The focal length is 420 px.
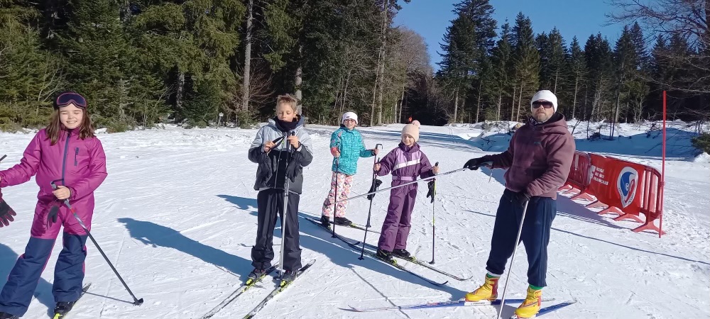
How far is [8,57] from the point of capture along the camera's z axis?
15047mm

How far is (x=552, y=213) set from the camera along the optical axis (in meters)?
3.58

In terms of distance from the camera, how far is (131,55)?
19.1 meters

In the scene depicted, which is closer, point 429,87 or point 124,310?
point 124,310

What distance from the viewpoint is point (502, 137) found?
81.1ft

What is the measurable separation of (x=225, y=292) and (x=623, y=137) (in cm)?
2424

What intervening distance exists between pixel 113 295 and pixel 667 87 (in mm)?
20855

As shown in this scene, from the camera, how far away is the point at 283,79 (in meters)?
32.0

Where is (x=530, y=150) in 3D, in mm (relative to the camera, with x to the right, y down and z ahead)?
(1502, -76, 3592)

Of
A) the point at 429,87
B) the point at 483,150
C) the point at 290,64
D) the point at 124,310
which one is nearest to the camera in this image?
the point at 124,310

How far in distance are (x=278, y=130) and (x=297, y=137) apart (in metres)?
0.23

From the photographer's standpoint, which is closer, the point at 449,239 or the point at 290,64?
the point at 449,239

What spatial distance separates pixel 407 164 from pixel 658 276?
3157 mm

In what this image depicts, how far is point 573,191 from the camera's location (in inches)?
396

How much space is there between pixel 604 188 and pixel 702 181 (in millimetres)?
6259

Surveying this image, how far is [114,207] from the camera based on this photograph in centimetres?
695

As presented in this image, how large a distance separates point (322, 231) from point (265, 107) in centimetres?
2714

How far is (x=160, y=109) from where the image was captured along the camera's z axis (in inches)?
847

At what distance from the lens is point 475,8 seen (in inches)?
2202

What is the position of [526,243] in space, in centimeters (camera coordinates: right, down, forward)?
(150, 74, 368)

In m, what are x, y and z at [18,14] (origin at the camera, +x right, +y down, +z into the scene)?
(-15.03, -6.49, 18.78)

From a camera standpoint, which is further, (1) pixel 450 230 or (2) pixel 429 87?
(2) pixel 429 87

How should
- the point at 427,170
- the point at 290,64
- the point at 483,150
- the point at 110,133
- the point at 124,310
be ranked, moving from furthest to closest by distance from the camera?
the point at 290,64 > the point at 483,150 > the point at 110,133 > the point at 427,170 > the point at 124,310
